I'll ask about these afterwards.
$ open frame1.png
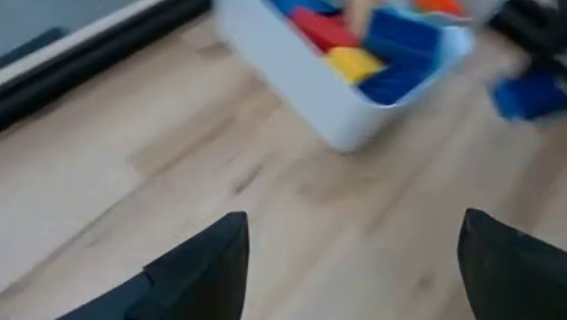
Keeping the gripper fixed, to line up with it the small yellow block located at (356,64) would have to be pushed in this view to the left.
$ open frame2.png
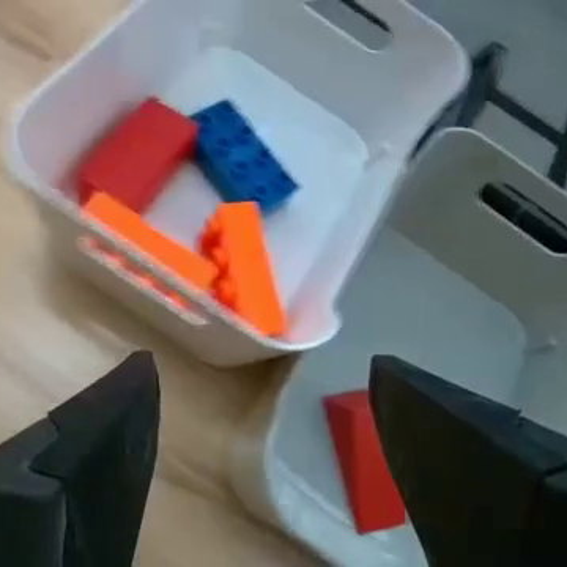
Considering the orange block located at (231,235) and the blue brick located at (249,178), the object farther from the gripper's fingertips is the blue brick.
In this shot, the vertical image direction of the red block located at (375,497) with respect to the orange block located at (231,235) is down.
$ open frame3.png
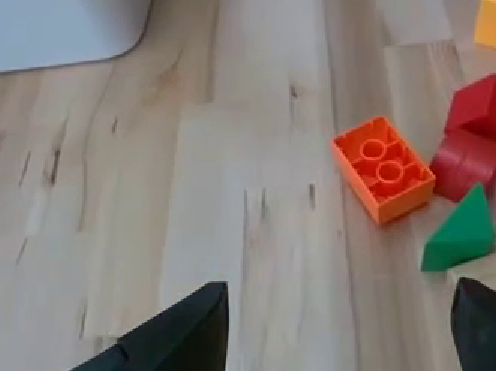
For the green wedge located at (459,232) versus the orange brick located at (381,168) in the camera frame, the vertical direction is down.
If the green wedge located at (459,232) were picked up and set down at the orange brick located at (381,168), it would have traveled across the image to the left.
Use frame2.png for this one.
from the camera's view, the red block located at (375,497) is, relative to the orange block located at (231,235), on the right.
